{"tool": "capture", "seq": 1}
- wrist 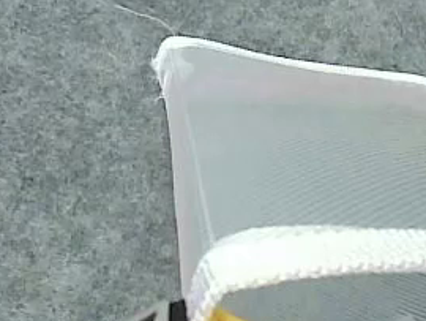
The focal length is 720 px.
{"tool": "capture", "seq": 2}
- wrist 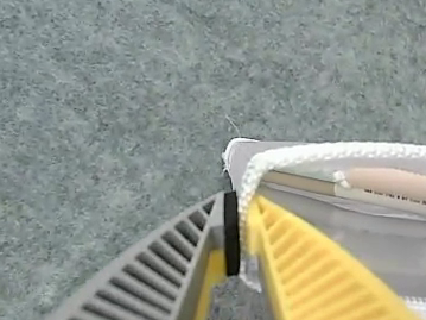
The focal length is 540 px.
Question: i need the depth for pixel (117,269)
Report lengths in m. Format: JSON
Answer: {"result_m": 0.11}

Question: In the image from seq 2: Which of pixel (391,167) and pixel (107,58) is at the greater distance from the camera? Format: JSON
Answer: {"result": "pixel (107,58)"}

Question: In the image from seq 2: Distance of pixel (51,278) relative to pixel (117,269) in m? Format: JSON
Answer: {"result_m": 0.20}

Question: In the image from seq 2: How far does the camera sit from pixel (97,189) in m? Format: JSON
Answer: {"result_m": 0.30}

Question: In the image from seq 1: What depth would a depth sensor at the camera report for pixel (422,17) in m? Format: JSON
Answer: {"result_m": 0.33}

